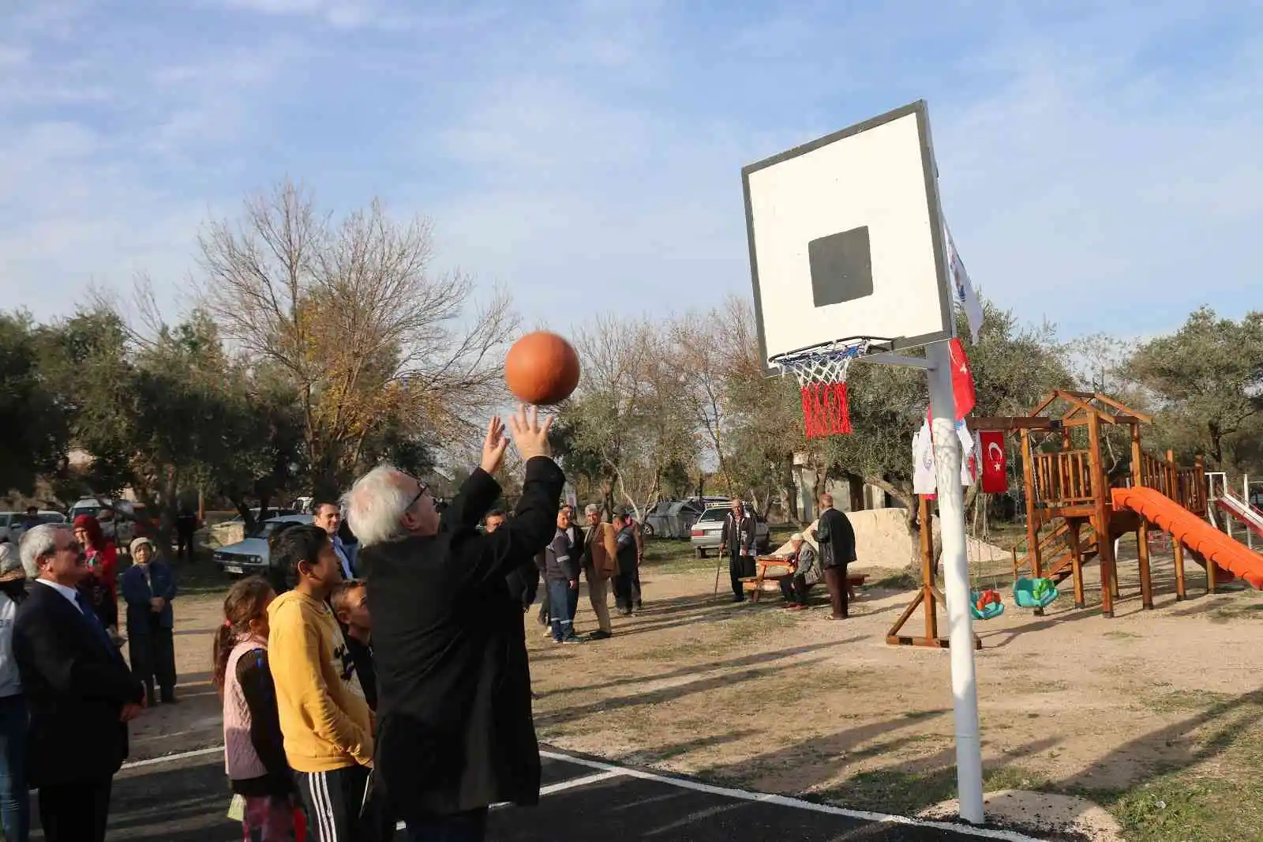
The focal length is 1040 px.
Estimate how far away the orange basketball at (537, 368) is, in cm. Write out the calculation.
Opposite edges: (504, 368), (580, 368)
Physical size ≈ 28.3 cm
Size in the image = 580 - 504 = 76 px
Distance = focal length × physical size / size in the image = 1040 × 28.3 / 76 = 387.3 cm
